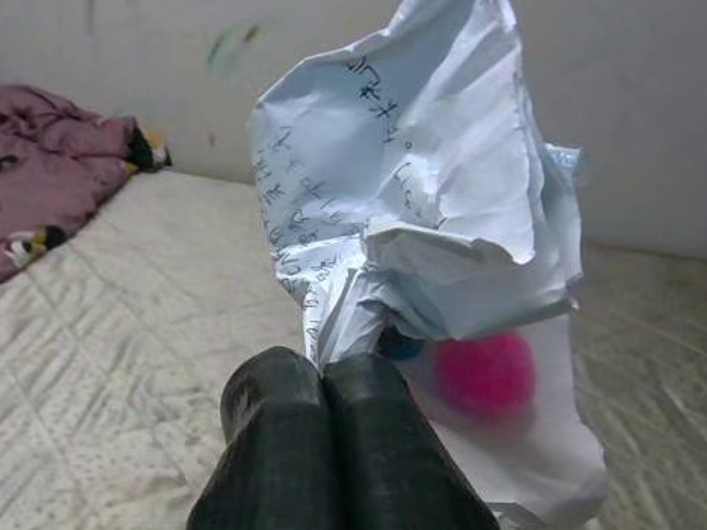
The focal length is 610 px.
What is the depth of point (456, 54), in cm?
12.3
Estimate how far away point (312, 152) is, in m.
0.138
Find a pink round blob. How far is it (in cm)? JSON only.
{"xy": [486, 377], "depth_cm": 12.0}
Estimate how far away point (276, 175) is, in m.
0.140
